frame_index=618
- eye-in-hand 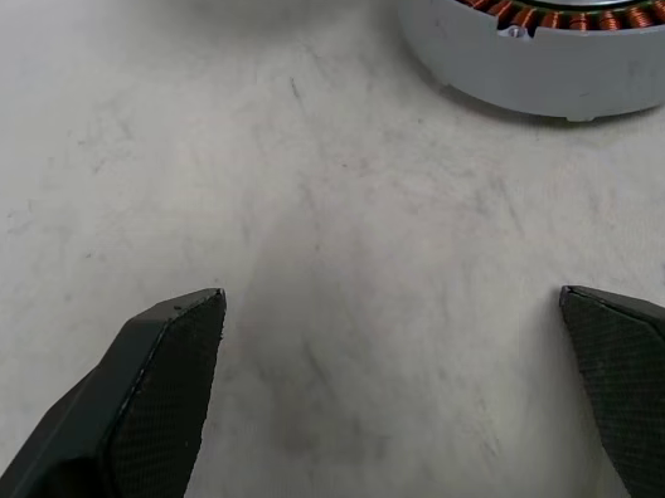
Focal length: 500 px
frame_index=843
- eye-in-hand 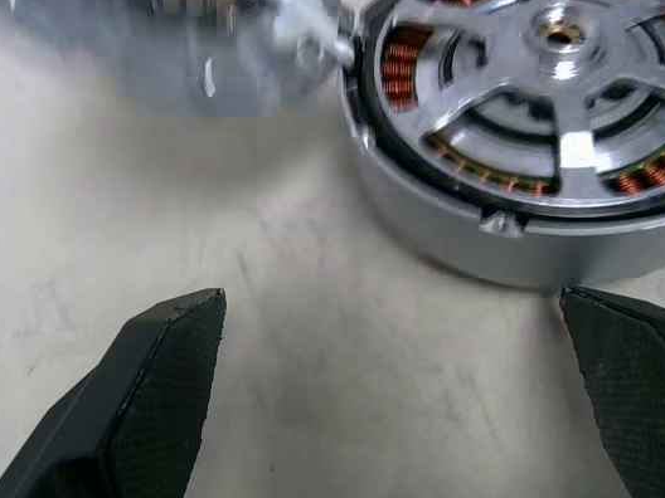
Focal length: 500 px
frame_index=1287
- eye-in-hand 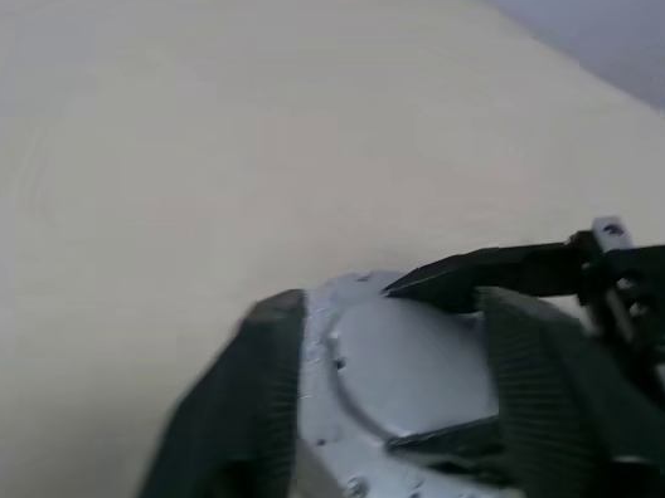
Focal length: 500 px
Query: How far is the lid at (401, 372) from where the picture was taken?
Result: 16.0 centimetres
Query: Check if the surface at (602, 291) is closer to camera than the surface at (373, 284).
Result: yep
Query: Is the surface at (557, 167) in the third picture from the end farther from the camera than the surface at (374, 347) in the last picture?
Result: nope
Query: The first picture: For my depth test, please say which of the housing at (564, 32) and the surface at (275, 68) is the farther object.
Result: the surface at (275, 68)
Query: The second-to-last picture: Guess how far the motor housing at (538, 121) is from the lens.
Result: 8.4 centimetres
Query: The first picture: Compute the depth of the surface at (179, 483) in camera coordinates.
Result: 7.6 centimetres
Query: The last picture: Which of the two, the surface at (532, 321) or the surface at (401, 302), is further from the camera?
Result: the surface at (401, 302)
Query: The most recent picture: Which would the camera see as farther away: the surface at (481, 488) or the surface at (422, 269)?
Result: the surface at (422, 269)
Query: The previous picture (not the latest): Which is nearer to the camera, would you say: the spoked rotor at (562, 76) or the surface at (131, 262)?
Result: the spoked rotor at (562, 76)
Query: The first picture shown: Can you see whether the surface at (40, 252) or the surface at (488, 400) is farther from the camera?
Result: the surface at (40, 252)
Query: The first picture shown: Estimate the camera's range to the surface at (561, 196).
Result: 9.5 centimetres
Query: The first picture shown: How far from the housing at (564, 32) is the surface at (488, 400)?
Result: 6.0 centimetres
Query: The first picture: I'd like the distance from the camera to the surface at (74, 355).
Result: 9.0 centimetres
